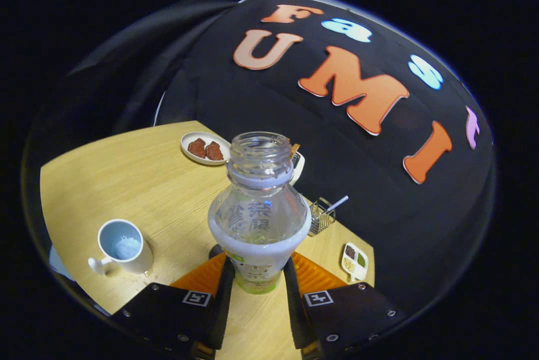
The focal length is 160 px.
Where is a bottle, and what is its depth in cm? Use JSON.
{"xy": [258, 219], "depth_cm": 7.8}
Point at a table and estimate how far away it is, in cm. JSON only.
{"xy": [136, 175], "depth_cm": 34.7}
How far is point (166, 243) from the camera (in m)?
0.267
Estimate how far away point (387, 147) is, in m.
0.430
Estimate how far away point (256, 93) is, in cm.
57.5
